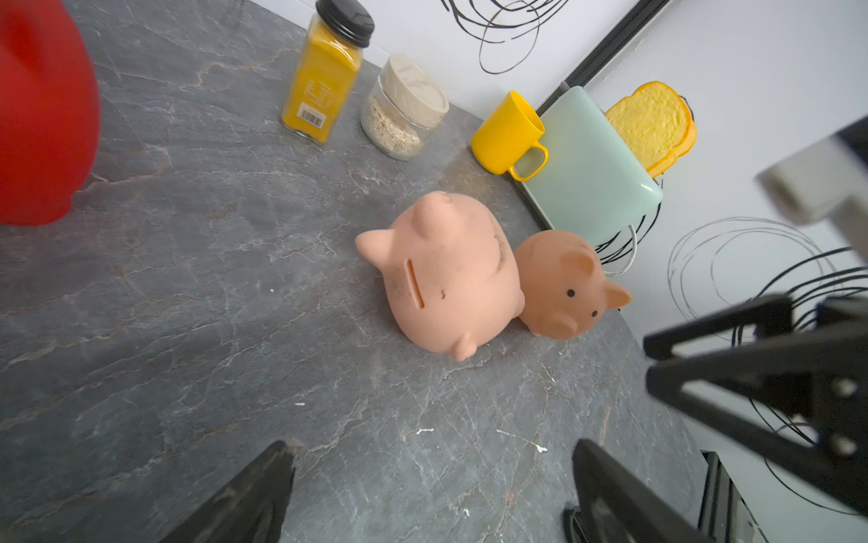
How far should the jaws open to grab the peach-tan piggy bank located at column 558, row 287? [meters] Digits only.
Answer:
0.099
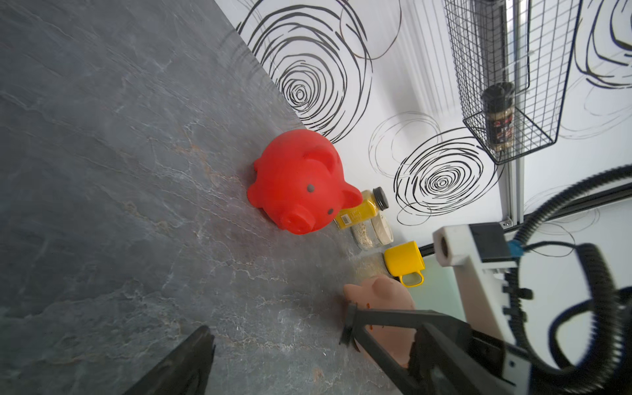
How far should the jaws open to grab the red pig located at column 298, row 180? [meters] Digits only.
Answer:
0.100
